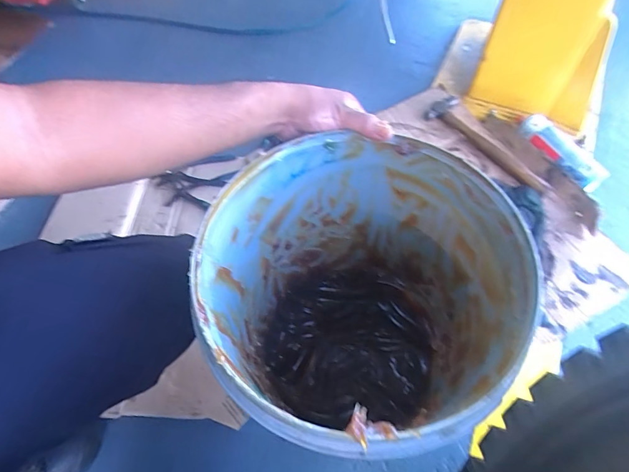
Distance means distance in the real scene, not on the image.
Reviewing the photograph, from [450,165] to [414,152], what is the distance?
1.60 inches

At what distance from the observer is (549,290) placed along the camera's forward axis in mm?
712

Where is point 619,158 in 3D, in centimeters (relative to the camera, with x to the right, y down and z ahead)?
(78.3, -19.8, 95.1)

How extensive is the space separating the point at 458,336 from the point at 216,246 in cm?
32.3

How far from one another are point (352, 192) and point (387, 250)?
13.5cm

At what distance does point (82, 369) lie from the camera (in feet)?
1.355

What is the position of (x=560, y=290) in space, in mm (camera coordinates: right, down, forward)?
(475, 104, 712)

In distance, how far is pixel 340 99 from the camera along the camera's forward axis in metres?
0.415

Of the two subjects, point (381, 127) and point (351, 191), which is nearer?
point (381, 127)

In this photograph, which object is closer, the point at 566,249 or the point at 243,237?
the point at 243,237

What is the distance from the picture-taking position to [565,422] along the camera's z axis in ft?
1.159

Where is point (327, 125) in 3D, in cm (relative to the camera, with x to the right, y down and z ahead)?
(1.4, -11.9, 40.5)

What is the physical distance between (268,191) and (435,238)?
229 millimetres

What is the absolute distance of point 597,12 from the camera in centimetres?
77.0

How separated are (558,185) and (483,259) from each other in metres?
0.600

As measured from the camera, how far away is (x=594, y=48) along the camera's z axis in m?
0.830

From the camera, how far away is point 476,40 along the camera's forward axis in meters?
1.223

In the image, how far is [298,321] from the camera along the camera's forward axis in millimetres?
641

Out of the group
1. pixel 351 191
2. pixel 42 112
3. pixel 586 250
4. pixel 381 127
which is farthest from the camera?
pixel 586 250

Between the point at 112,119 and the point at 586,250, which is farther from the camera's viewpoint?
the point at 586,250

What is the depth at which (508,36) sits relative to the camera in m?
0.854

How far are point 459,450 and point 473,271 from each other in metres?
0.319

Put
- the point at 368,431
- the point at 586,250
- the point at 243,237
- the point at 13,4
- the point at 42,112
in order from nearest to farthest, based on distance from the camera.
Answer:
the point at 368,431 → the point at 42,112 → the point at 243,237 → the point at 586,250 → the point at 13,4
